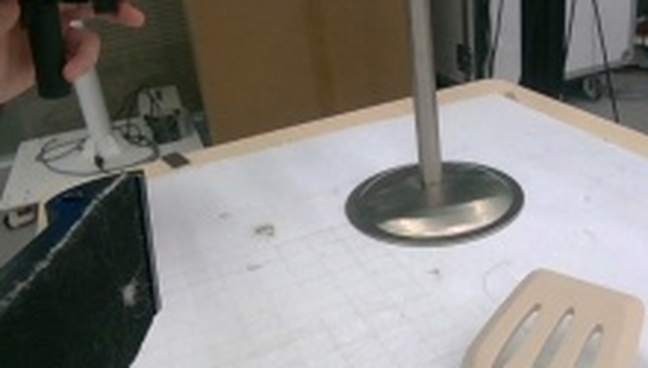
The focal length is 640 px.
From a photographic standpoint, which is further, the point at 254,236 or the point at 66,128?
the point at 66,128

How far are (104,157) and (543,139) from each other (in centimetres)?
190.6

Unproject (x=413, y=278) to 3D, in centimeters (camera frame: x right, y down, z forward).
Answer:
(6.2, 6.5, 44.0)

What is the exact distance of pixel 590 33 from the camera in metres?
2.451

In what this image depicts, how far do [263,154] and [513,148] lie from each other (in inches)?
10.22

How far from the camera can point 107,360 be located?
3.49 inches

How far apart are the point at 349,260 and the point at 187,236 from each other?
5.87 inches

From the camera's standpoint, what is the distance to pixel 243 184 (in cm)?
62.5

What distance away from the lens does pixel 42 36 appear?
466mm

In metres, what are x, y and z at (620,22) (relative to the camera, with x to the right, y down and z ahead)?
(1.189, -0.651, 2.497)

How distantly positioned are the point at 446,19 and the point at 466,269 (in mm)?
2086

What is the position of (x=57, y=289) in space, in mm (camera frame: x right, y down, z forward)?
(-31, 13, 77)

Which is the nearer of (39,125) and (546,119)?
(546,119)

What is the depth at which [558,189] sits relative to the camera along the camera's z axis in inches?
20.67

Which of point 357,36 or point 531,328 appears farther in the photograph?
point 357,36

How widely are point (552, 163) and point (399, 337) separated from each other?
0.893 ft

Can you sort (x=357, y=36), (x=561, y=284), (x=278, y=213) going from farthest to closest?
(x=357, y=36)
(x=278, y=213)
(x=561, y=284)

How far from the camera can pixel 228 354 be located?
394 millimetres

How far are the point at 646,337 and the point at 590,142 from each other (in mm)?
288

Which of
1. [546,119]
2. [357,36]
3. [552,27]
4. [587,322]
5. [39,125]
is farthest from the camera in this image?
[39,125]

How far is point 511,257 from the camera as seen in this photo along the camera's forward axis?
0.445 metres

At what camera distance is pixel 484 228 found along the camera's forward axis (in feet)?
1.574

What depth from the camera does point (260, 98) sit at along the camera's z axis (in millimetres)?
2029
